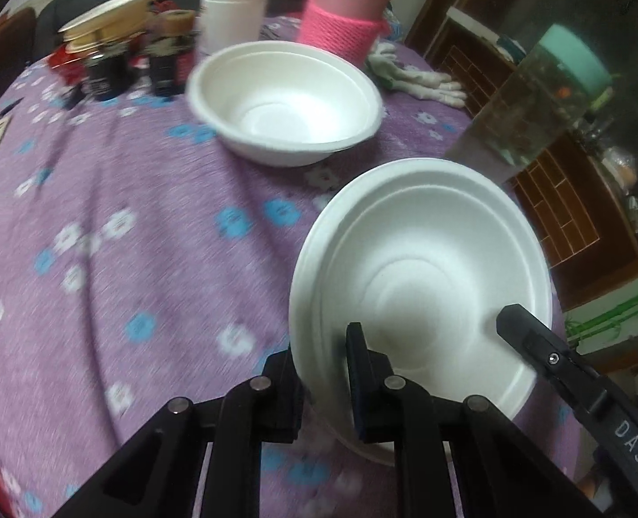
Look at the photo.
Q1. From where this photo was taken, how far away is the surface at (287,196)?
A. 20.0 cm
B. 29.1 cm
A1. A

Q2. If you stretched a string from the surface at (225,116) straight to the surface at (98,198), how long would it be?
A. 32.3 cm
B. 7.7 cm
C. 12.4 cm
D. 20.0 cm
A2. C

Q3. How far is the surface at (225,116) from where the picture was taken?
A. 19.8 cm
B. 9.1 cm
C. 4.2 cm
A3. A

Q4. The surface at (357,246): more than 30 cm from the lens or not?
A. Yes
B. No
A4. B

